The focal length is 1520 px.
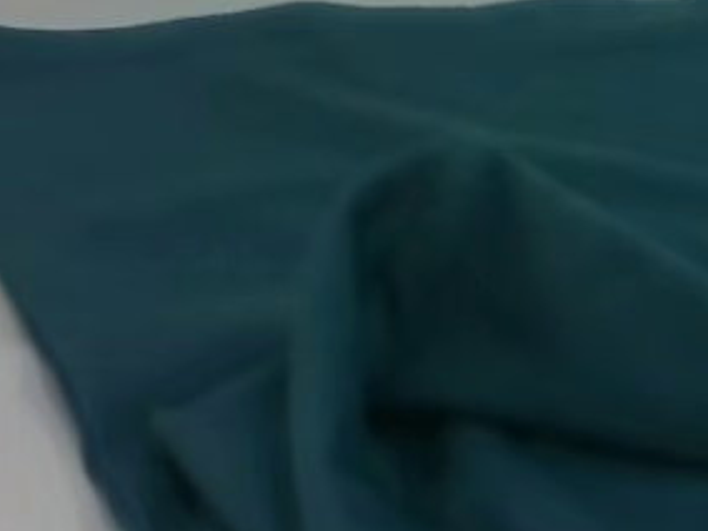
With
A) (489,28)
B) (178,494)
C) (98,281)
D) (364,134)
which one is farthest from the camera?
(489,28)

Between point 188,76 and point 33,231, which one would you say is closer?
point 33,231

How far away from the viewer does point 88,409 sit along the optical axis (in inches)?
12.92

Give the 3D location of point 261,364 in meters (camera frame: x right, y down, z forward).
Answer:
(-0.021, 0.022, 0.347)

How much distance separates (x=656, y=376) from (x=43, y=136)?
207mm

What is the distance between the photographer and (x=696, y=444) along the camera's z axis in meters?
0.311

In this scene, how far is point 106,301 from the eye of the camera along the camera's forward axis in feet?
1.193

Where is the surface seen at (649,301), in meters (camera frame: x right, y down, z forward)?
(0.060, 0.007, 0.307)

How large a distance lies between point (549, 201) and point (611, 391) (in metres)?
0.041

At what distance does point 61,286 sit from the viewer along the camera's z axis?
0.369 meters

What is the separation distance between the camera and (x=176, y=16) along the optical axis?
54.1 centimetres

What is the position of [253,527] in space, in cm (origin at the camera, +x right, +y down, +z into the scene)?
(-1.9, 4.9, 29.0)

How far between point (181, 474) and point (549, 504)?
0.242ft

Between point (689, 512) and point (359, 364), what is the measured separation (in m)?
0.074

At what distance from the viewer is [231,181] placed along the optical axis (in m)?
0.425

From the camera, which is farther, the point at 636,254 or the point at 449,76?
the point at 449,76

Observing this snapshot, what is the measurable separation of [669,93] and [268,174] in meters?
0.150

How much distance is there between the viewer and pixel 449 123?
1.544 feet

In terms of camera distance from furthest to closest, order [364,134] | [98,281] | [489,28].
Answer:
[489,28] > [364,134] > [98,281]

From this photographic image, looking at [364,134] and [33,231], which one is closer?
[33,231]

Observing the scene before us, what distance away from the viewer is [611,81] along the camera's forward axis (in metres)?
0.508

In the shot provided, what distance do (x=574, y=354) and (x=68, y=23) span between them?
278mm

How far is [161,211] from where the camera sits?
41.0cm
